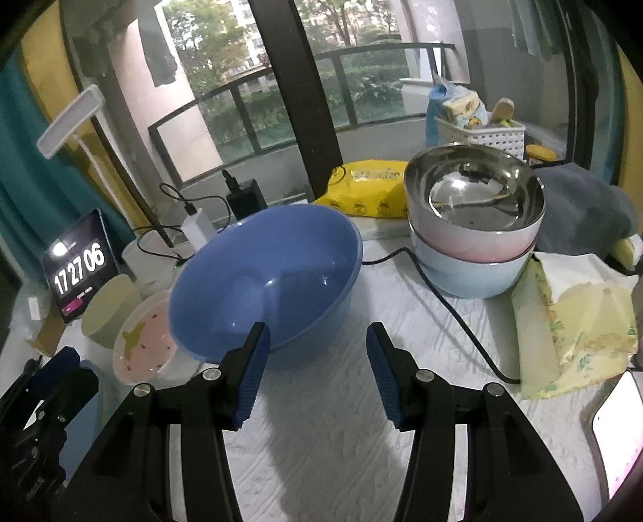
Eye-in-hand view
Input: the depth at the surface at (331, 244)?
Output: Roughly 22.1 cm from the viewpoint.
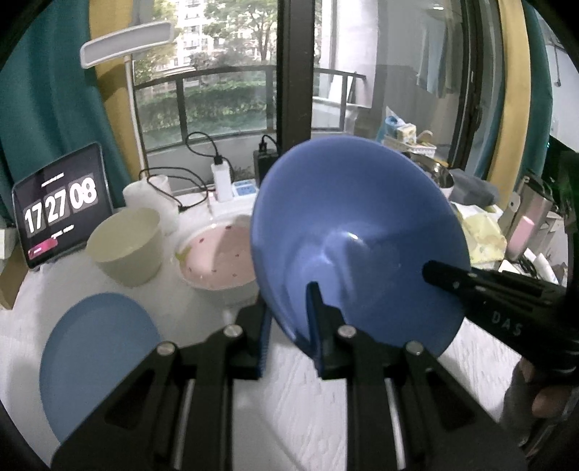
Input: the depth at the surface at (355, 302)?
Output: Roughly 17.8 cm from the viewpoint.
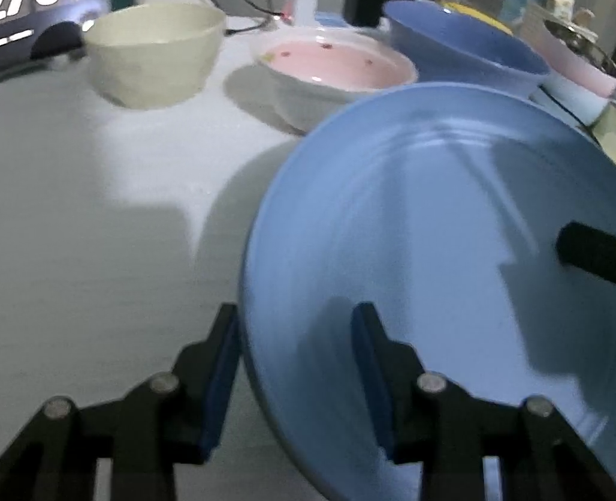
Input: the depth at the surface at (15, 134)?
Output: Roughly 21.8 cm from the viewpoint.
